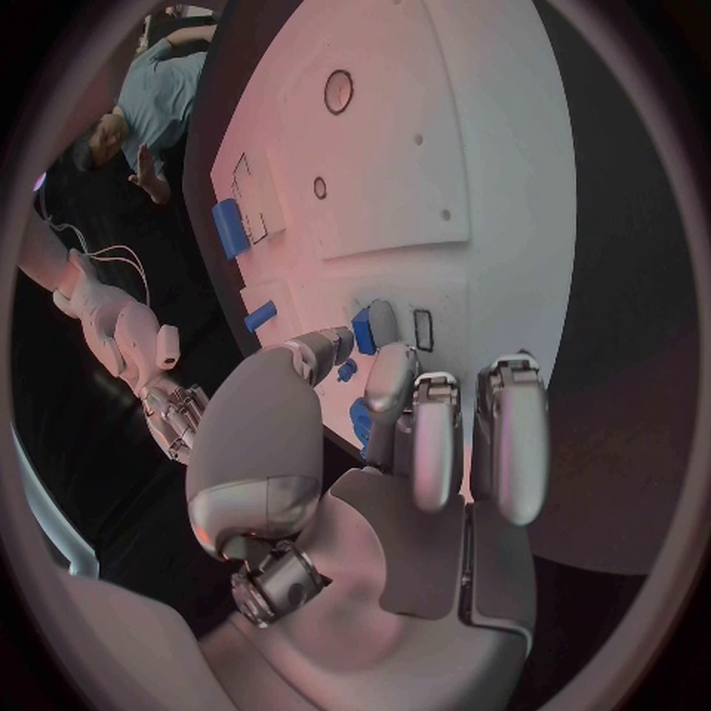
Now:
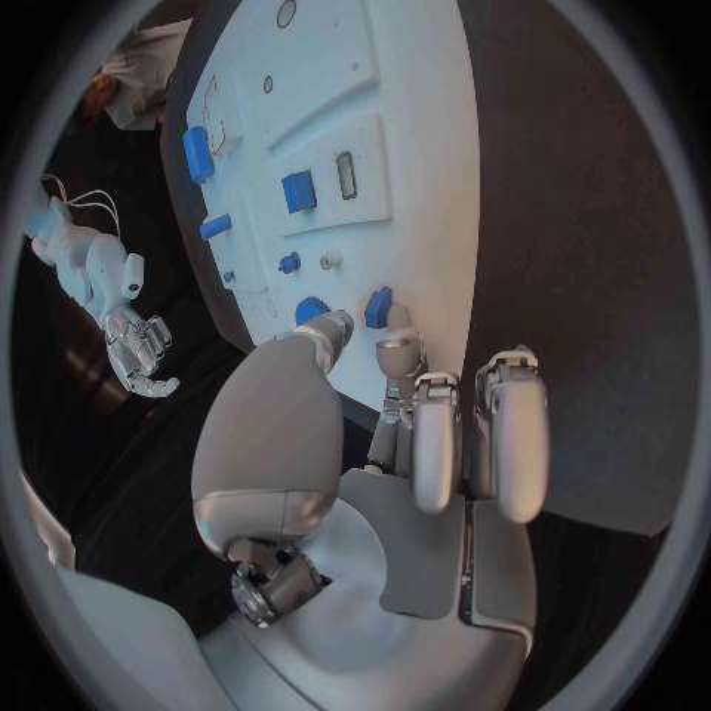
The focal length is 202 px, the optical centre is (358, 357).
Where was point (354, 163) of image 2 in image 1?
[434, 324]
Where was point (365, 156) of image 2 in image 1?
[447, 321]
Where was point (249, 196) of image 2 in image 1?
[297, 292]
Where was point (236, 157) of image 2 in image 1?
[278, 247]
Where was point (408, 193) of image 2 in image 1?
[483, 358]
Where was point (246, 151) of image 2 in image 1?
[292, 247]
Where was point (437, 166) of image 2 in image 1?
[517, 346]
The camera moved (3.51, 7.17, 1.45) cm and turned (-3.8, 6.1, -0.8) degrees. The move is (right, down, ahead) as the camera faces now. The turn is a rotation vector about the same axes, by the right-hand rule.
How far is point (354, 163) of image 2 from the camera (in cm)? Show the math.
In image 1: (434, 324)
Lens distortion: small
Without the rotation = (434, 324) rotated by (3.8, -6.1, 0.8) degrees = (412, 312)
Shift in y = 312 − 163 = 149 px
Pixels from centre = 312 − 357 = -45 px
Depth = (focal length × move down − pixels from centre × move ahead) ÷ shift = (202 × 7.17 − (-45) × 1.45) ÷ 149 = (1448.34 − (-65.25)) ÷ 149 = 1513.59 ÷ 149 = 10.2 cm
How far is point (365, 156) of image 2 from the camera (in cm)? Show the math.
In image 1: (447, 321)
Lens distortion: small
Without the rotation = (447, 321) rotated by (3.8, -6.1, 0.8) degrees = (424, 310)
Shift in y = 310 − 156 = 154 px
Pixels from centre = 310 − 357 = -47 px
Depth = (focal length × move down − pixels from centre × move ahead) ÷ shift = (202 × 7.17 − (-47) × 1.45) ÷ 154 = (1448.34 − (-68.15)) ÷ 154 = 1516.49 ÷ 154 = 9.8 cm
